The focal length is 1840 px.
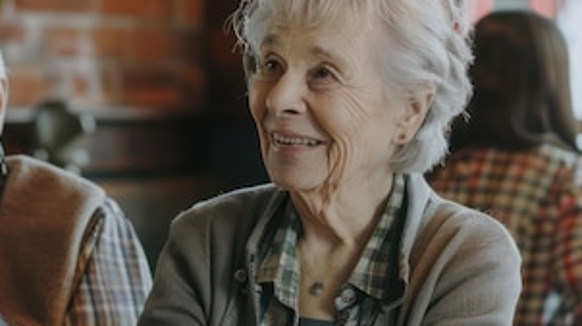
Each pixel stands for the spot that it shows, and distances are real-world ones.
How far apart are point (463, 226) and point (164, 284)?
0.34 m

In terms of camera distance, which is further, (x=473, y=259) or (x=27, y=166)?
(x=27, y=166)

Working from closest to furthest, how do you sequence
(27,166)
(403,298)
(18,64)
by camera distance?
(403,298)
(27,166)
(18,64)

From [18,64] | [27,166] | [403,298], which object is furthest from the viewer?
[18,64]

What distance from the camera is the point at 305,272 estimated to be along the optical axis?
2.06 metres

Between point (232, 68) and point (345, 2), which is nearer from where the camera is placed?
point (345, 2)

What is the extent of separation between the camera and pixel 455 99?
7.17 feet

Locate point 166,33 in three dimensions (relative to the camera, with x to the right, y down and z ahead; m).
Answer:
(-0.38, -0.39, 5.59)

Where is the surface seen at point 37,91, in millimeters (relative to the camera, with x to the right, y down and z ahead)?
(-700, -197, 5054)

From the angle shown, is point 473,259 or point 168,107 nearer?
point 473,259

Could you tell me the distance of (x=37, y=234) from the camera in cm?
229

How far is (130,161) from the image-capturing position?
211 inches

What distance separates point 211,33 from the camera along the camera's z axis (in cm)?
571

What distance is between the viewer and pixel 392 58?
210 centimetres

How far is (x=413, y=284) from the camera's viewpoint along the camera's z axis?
1963 mm

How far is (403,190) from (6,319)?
20.9 inches

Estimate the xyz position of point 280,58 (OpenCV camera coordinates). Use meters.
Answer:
(-0.01, -0.12, 2.10)

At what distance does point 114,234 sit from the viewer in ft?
7.56

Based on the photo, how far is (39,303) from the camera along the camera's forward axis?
7.38 feet

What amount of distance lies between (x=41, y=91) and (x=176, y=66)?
67cm

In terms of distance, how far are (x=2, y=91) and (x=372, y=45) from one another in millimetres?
628

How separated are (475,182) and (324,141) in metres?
1.42

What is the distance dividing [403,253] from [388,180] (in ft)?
0.53
